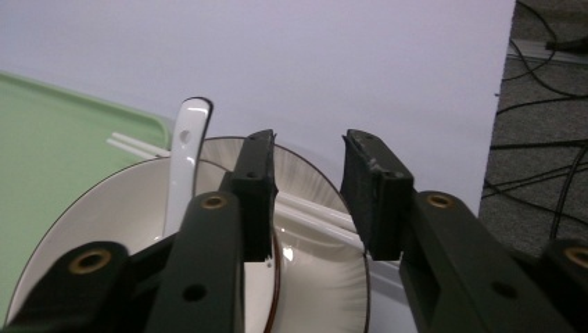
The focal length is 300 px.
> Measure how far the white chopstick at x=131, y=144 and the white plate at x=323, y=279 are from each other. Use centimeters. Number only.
19.1
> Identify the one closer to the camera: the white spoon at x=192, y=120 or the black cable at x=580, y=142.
white spoon
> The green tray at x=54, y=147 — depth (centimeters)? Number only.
26.7
